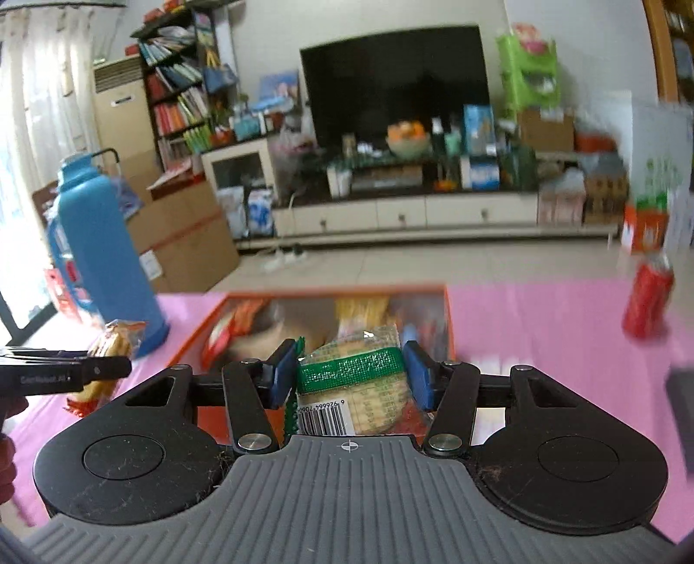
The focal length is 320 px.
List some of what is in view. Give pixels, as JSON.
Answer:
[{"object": "red can", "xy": [649, 295]}, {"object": "cracker pack", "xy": [109, 347]}, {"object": "clear green-banded biscuit pack", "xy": [351, 382]}]

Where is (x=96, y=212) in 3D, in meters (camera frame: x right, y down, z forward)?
(-0.404, -0.094, 0.385)

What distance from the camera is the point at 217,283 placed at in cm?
163.1

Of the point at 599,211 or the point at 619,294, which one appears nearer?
the point at 619,294

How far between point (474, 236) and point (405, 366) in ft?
5.372

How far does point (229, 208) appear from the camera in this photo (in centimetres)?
179.2

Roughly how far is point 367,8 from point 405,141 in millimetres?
1097

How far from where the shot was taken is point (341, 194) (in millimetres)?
1638

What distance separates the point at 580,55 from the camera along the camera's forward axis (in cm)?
134.4

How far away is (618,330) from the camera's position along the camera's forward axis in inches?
13.76

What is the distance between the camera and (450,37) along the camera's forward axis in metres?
1.310

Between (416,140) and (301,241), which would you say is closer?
(416,140)

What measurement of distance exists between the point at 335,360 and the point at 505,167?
154.8 centimetres

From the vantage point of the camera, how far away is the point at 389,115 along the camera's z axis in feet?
5.323

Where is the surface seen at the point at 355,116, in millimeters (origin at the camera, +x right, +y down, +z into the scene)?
(7, -872, 1678)

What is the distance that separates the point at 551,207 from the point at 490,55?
107.4 cm

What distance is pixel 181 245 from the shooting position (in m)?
1.473

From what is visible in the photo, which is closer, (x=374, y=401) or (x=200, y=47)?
(x=374, y=401)
